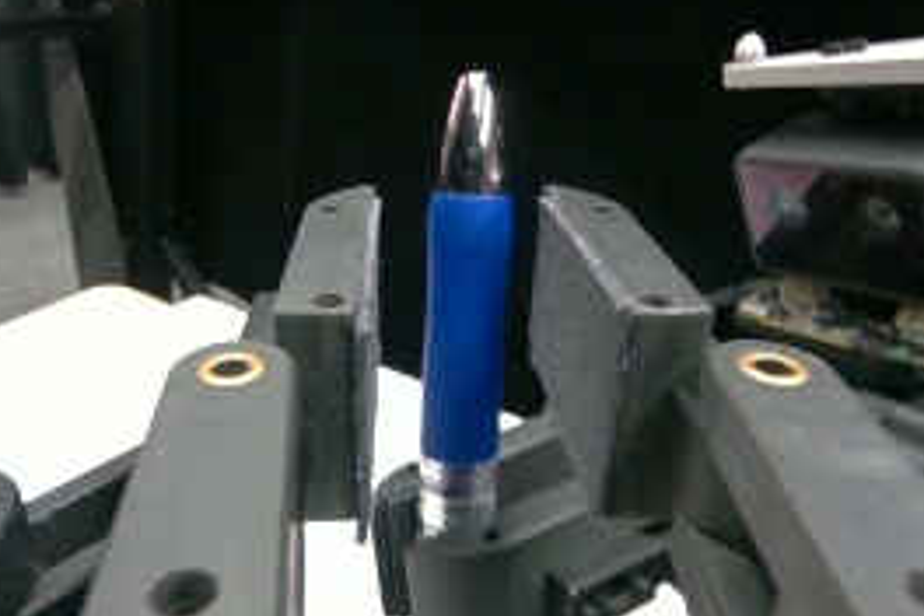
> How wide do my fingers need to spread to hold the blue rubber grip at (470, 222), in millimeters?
~11mm.
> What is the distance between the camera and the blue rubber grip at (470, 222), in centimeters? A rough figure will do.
~11cm.
